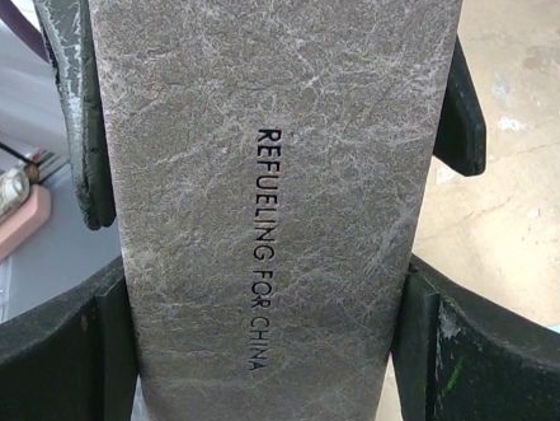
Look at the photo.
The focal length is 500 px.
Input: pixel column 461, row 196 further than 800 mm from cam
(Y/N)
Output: N
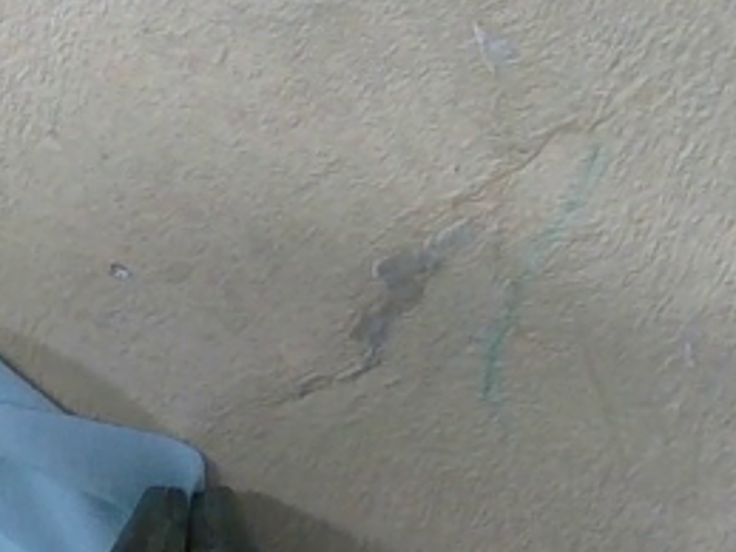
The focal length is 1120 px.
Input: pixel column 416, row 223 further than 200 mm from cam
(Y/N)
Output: N
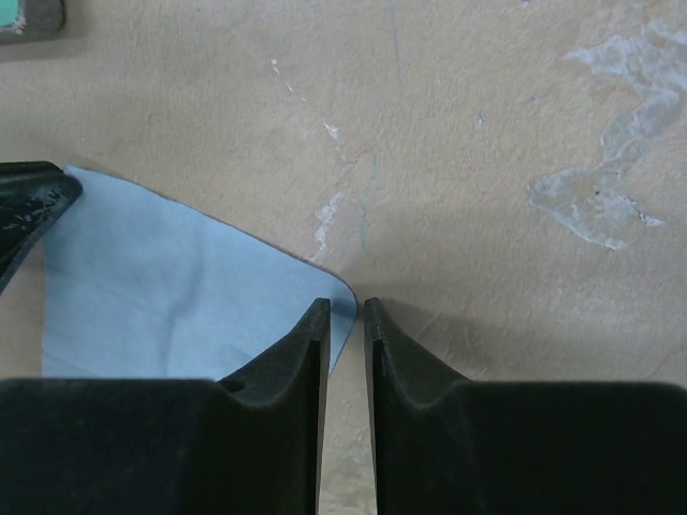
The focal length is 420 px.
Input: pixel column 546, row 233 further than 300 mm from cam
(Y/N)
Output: N
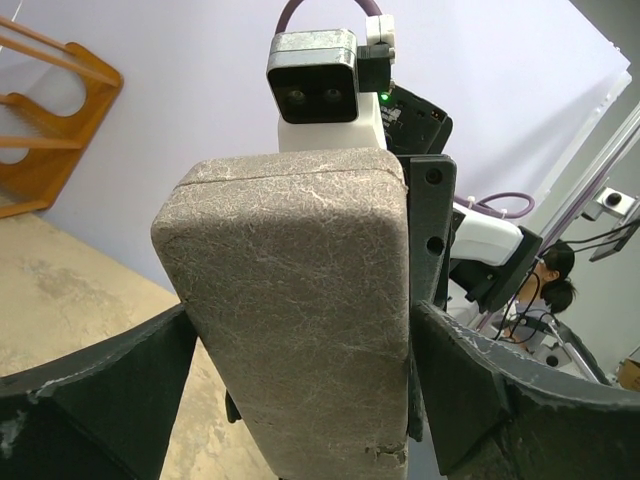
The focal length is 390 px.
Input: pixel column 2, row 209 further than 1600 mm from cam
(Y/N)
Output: N
